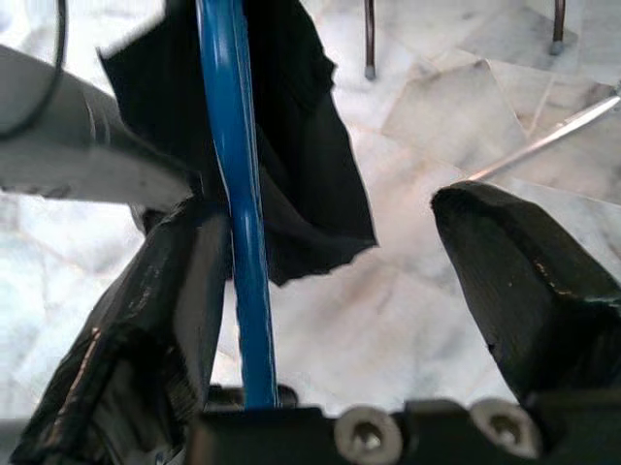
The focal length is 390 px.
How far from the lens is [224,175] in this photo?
0.102 m

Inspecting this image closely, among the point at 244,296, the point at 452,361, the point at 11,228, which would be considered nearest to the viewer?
the point at 244,296

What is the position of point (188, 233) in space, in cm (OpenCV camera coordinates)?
(-2.3, 0.1, 7.2)

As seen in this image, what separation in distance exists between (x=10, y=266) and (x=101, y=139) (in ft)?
2.752

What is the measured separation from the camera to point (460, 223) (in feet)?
0.288

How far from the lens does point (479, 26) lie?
101.0cm

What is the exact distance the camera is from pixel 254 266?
10.9 cm

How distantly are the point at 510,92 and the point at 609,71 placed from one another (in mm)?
249

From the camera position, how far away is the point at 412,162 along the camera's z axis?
34.84 inches

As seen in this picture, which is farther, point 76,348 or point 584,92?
point 584,92

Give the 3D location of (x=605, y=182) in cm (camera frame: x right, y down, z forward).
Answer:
(65.0, -9.9, 85.1)

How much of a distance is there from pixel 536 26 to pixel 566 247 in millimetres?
1199

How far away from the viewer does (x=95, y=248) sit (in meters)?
0.894

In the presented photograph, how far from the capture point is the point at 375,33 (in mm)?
1024

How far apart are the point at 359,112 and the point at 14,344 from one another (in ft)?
3.059

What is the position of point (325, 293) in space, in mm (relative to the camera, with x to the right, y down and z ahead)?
(30, 134, 796)

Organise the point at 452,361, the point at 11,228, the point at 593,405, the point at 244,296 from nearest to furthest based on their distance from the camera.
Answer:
the point at 593,405, the point at 244,296, the point at 452,361, the point at 11,228

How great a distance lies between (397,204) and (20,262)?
87.2cm

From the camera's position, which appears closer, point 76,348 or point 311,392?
point 76,348

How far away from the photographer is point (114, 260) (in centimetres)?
88.1

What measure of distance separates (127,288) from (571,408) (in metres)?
0.070

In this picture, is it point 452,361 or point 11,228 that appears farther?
point 11,228

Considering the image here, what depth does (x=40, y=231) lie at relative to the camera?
0.918 meters
